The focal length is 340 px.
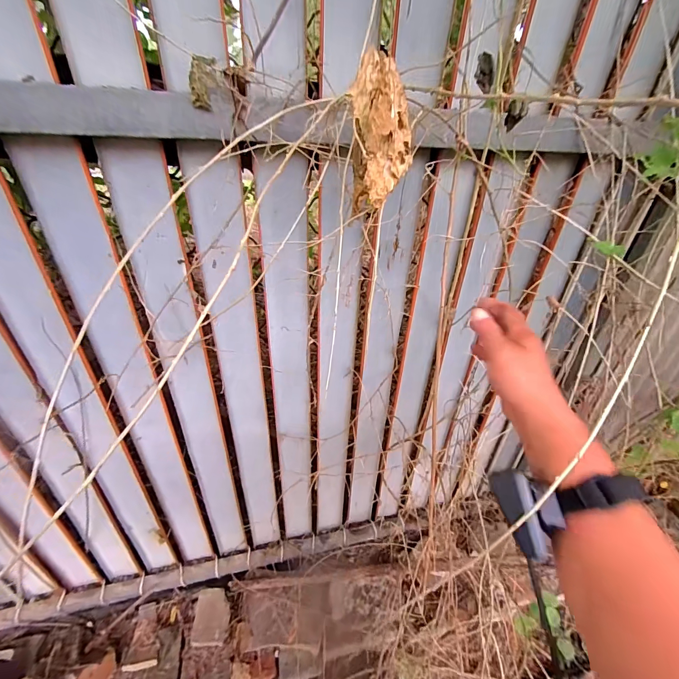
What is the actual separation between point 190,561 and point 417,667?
726 millimetres

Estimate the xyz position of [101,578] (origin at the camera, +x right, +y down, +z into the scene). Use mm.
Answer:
(-686, 689, 986)

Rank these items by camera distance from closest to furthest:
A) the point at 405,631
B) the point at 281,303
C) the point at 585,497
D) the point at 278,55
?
1. the point at 585,497
2. the point at 278,55
3. the point at 281,303
4. the point at 405,631

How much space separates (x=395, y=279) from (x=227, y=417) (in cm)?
47.6

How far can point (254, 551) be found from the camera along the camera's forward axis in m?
1.068

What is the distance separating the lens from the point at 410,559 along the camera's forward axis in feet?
3.647

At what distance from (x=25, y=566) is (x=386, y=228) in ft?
4.192

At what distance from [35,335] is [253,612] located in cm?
93.2

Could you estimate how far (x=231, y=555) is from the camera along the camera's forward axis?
1058 millimetres

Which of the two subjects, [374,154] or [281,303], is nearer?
[374,154]

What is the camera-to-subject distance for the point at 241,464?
34.79 inches

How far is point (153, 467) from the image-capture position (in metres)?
0.799

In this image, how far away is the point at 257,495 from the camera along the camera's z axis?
0.995 m

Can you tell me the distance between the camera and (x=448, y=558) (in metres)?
1.117

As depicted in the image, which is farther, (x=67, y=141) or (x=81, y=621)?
(x=81, y=621)

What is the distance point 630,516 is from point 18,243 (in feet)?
2.587

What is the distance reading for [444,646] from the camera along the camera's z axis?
1001 mm

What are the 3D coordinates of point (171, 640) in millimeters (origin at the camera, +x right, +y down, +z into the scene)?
(-461, 826, 938)

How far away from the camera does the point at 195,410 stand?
77.3 cm

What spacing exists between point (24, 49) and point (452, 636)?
1.540 metres

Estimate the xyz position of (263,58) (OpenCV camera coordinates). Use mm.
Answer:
(-94, -347, 422)

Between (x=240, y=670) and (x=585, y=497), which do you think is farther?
(x=240, y=670)

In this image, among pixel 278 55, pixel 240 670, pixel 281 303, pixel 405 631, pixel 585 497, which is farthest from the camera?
pixel 405 631
